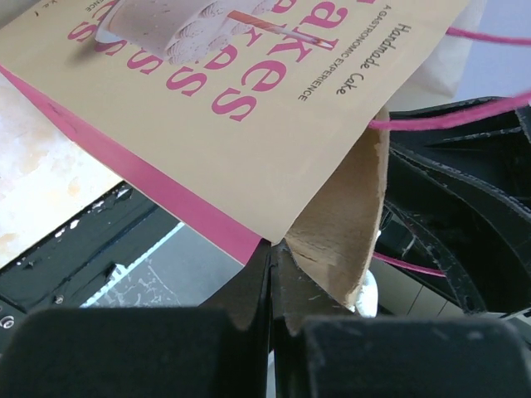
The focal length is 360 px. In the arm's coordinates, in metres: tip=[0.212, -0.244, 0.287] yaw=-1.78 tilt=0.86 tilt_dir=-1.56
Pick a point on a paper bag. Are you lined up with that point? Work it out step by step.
Paper bag: at (226, 130)
Spot straight below the gripper: (16, 77)
Gap right in the picture ≈ 0.016 m
Gap up in the picture ≈ 0.031 m, after correcting for the viewing angle (in raw pixels, the point is below the landing spot)
Picture right, in the arm's axes = (cos(yaw), sin(yaw)) = (cos(-1.78), sin(-1.78)) = (-0.208, -0.978)
Picture up, in the arm's axes = (-sin(yaw), cos(yaw)) = (0.978, -0.208)
Move = gap right · picture right + gap up · picture up = 0.016 · (-0.208, -0.978) + 0.031 · (0.978, -0.208) = (0.027, -0.022) m
New position = tip + move = (0.212, -0.244) + (0.027, -0.022) = (0.239, -0.266) m
Distance to move = √(0.027² + (-0.022)²) = 0.035 m
Lined up (within 0.02 m)? 0.035 ≥ 0.02, so no
